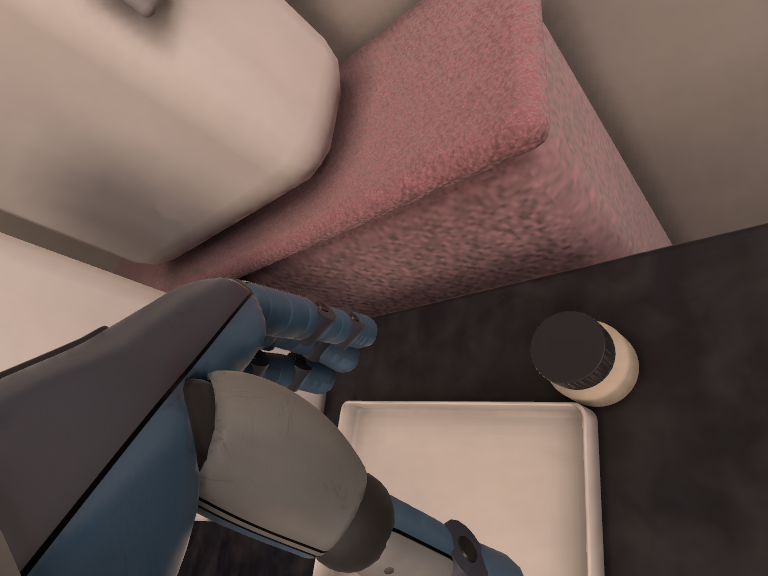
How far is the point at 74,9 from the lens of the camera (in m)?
0.340

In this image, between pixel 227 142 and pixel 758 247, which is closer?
pixel 758 247

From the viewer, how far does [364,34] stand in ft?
1.910

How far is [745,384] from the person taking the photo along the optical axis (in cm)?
30.1

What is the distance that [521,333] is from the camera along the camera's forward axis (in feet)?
1.410

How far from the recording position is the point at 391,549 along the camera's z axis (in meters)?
0.088

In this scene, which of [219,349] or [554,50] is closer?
[219,349]

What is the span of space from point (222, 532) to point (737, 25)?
3.080 ft

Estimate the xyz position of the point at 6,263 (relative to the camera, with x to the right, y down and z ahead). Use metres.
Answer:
(-0.312, -0.020, 0.365)

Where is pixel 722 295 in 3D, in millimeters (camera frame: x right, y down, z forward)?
(252, 6, 329)

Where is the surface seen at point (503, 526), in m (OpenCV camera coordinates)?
(0.101, 0.201, 0.371)

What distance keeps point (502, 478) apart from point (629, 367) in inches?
5.74

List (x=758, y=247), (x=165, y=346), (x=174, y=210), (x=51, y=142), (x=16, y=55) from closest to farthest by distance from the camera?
(x=165, y=346) < (x=758, y=247) < (x=16, y=55) < (x=51, y=142) < (x=174, y=210)

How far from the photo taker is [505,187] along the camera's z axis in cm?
43.8

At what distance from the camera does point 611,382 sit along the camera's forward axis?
32.6cm

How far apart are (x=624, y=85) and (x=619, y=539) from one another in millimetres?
573

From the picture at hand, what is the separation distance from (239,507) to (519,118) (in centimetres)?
34.7

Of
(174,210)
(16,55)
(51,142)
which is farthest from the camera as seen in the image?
(174,210)

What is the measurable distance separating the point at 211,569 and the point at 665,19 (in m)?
0.927

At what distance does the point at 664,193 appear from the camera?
808 mm

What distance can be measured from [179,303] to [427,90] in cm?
41.5

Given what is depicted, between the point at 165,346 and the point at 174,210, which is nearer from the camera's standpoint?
the point at 165,346

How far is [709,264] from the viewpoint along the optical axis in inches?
13.47
